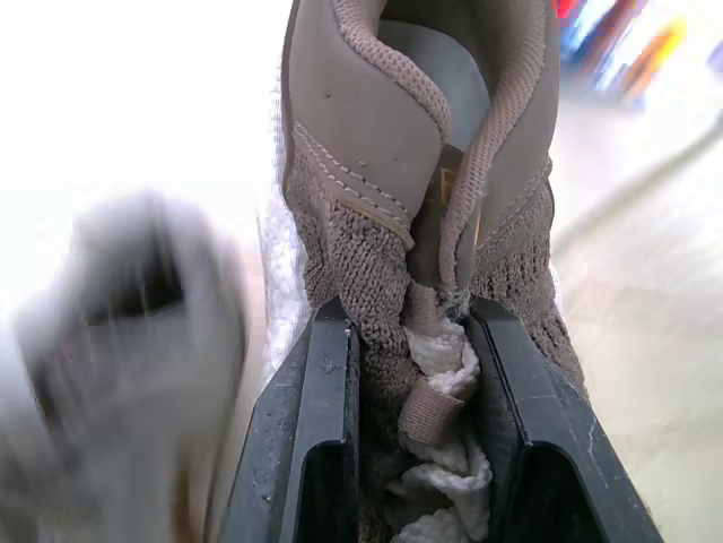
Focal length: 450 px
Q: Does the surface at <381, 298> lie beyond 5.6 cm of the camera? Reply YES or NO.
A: YES
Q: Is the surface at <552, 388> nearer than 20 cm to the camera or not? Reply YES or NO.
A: YES
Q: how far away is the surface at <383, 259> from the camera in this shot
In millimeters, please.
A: The depth is 78 mm.
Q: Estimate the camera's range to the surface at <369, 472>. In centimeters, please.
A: Somewhere near 7.7 cm.
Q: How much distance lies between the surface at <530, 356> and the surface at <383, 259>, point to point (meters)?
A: The distance is about 0.029 m.
